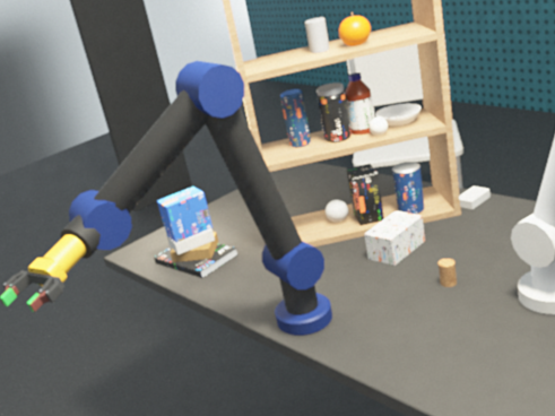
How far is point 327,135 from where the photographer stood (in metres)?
1.67

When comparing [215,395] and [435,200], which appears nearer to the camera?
[435,200]

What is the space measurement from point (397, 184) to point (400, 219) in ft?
0.44

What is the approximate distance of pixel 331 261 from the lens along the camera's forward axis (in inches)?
64.08

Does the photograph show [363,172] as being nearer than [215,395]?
Yes

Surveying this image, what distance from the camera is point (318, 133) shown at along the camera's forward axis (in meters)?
1.76

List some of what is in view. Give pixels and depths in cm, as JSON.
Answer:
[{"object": "bottle", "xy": [360, 104], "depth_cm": 165.9}, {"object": "box", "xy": [365, 193], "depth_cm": 170.2}, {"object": "cylinder", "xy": [317, 35], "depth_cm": 158.2}, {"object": "jar", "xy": [334, 112], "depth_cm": 163.8}]

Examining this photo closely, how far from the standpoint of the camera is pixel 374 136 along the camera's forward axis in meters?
1.66

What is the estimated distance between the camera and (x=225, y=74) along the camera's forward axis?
3.723 feet

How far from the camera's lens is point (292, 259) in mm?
1304

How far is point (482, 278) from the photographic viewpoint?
1.44m

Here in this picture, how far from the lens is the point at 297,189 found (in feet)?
6.81

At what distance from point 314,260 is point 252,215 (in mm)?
154

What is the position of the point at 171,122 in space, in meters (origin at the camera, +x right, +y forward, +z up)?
(-0.180, 1.162, 0.145)

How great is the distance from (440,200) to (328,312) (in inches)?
21.89

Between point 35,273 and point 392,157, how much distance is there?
195.6 centimetres

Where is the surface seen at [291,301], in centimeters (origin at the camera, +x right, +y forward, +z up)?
(2.7, 136.9, -18.5)
